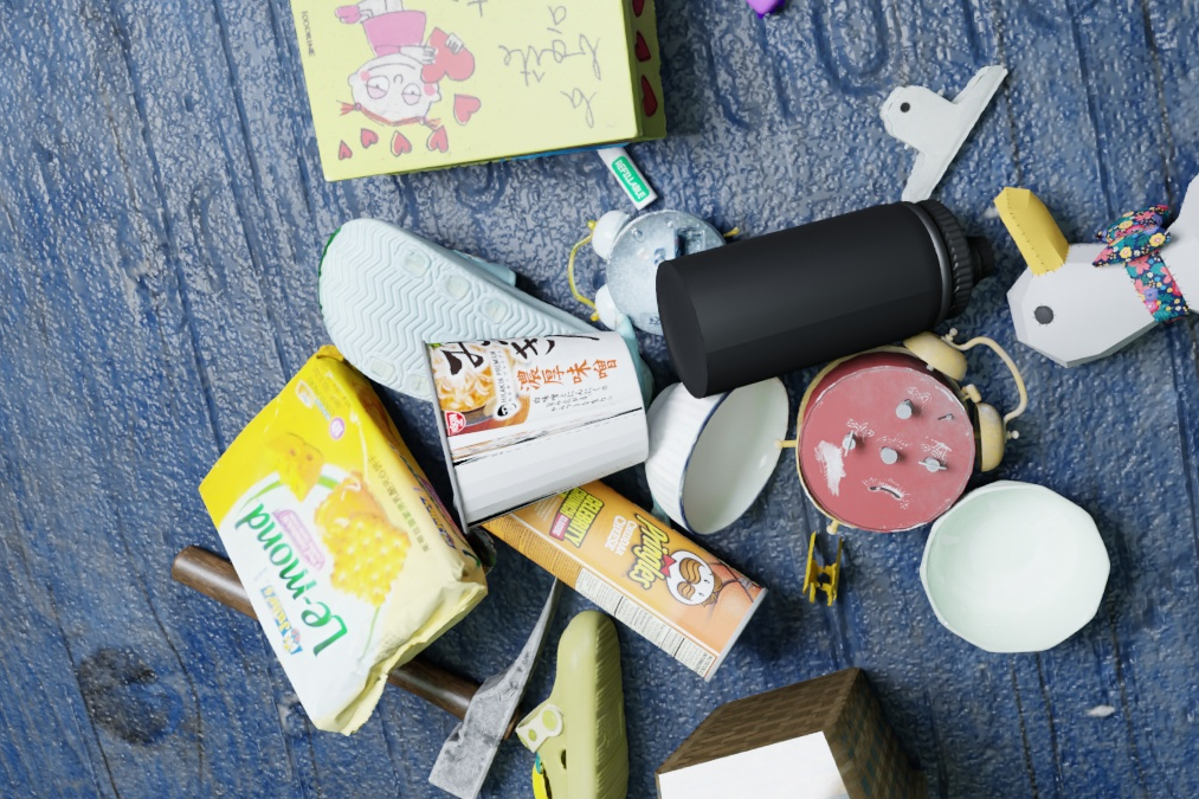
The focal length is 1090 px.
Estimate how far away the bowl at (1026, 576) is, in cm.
73.1
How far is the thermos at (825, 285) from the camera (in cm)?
67.3
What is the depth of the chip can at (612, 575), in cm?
75.6
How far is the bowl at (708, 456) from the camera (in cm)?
73.3
